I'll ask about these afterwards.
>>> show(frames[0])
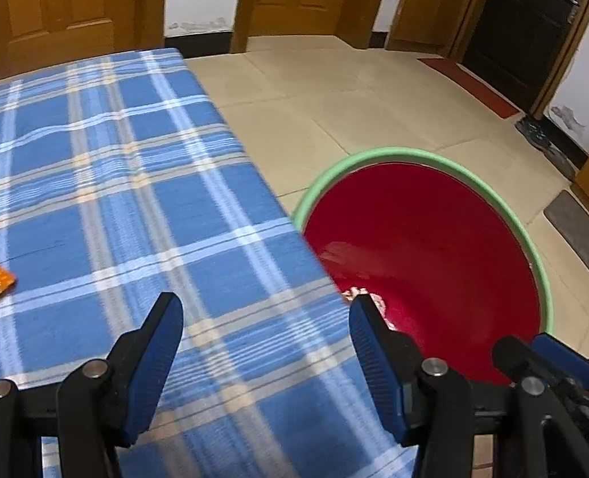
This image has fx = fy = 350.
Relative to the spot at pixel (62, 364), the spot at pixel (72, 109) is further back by one hundred nine millimetres.
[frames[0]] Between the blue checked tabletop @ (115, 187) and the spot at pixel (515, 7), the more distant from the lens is the spot at pixel (515, 7).
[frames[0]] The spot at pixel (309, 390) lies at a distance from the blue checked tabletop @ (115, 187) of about one hundred sixty-nine millimetres.
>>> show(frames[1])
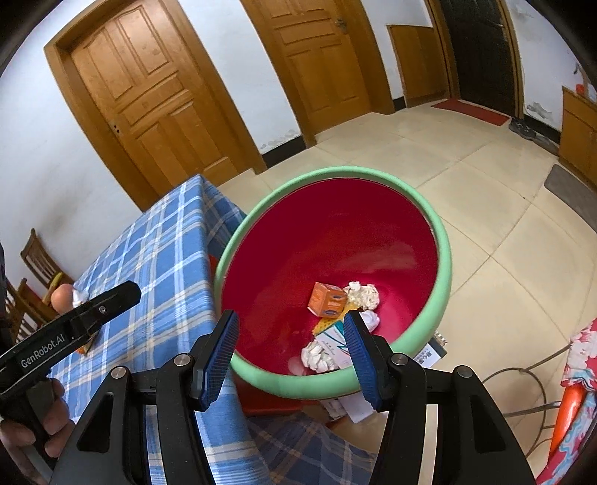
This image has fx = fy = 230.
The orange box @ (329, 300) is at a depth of three hundred sixty-nine millimetres.
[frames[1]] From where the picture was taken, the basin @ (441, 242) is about one hundred fifty-two millimetres away.
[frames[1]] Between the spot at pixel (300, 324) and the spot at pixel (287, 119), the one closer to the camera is the spot at pixel (300, 324).
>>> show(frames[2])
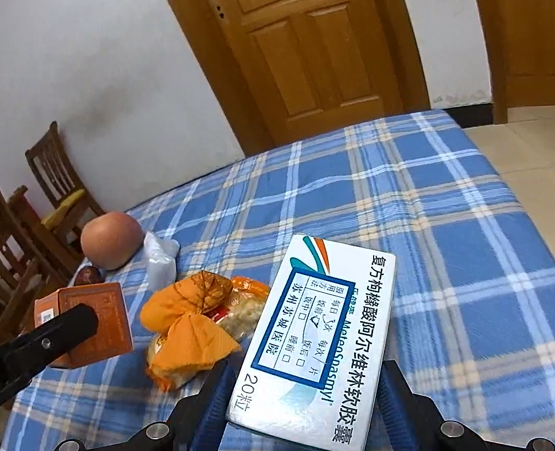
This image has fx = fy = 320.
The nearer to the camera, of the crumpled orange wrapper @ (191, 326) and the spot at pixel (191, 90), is the crumpled orange wrapper @ (191, 326).
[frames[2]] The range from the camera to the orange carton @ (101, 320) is one hundred fifty-three millimetres.
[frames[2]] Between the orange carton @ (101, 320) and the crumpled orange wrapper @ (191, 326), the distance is fifty-three millimetres.
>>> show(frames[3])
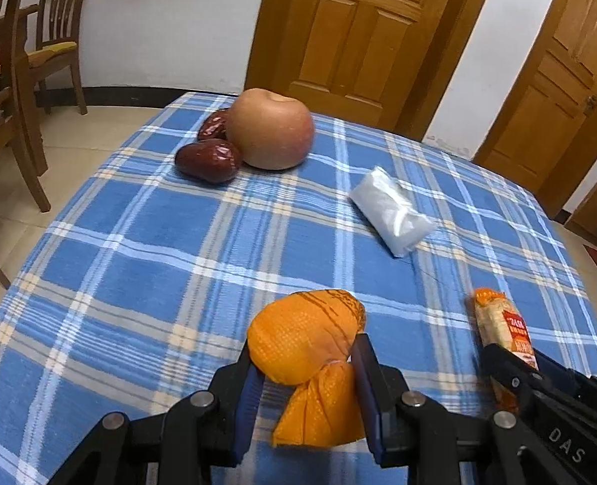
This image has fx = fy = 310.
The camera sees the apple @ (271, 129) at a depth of two hundred eighteen millimetres.
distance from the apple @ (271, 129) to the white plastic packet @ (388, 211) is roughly one hundred five millimetres
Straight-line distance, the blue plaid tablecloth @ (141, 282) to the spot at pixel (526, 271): three hundred twenty-eight millimetres.
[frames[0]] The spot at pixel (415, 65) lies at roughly two thousand thirty-two millimetres from the camera.
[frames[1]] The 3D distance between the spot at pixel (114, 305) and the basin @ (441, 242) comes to two hundred forty millimetres.
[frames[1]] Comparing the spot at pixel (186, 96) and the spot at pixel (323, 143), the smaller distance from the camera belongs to the spot at pixel (186, 96).
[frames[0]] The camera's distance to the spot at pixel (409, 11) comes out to one thousand eight hundred ninety-two millimetres.
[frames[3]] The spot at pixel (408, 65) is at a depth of one thousand four hundred one millimetres.
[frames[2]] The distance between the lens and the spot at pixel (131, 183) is one thousand eight hundred five millimetres.
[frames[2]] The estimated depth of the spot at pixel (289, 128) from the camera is one thousand seven hundred sixty-nine millimetres.
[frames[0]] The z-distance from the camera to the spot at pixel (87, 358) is one hundred forty millimetres.
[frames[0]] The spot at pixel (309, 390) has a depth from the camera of one hundred fifty-eight millimetres.
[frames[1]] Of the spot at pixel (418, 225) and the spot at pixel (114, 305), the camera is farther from the spot at pixel (418, 225).
